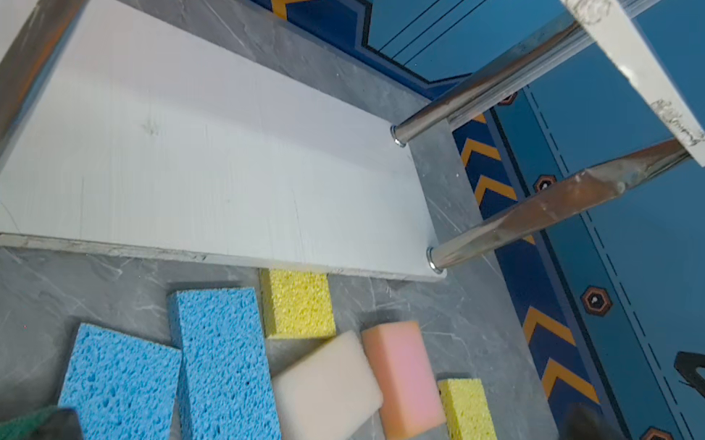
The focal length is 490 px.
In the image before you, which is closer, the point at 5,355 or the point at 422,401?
the point at 5,355

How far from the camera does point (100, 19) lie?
35.1 cm

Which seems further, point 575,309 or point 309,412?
point 575,309

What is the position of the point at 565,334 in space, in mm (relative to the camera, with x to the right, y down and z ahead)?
(353, 174, 867)

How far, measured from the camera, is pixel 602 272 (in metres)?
0.841

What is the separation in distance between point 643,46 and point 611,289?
0.675 meters

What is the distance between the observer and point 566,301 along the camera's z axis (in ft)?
2.856

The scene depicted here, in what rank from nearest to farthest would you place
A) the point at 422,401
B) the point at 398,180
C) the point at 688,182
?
the point at 422,401
the point at 398,180
the point at 688,182

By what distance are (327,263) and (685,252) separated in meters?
0.614

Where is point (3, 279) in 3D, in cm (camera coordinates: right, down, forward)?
(-22.3, 3.5, 30.5)

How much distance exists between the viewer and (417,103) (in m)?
0.908

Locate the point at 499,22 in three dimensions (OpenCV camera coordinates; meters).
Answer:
(0.255, -0.326, 0.834)

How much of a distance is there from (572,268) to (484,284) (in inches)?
7.03

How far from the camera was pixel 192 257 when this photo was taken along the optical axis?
1.142 feet

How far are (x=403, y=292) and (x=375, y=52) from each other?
41.0 cm

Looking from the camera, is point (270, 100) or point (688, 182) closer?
point (270, 100)

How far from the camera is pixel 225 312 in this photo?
0.403m

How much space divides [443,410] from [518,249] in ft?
1.489

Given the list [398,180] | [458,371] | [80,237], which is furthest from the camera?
[458,371]

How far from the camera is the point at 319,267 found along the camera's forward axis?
0.439 meters

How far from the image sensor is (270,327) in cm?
44.3

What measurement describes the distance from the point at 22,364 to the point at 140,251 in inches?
3.58

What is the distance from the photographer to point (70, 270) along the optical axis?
33.8cm
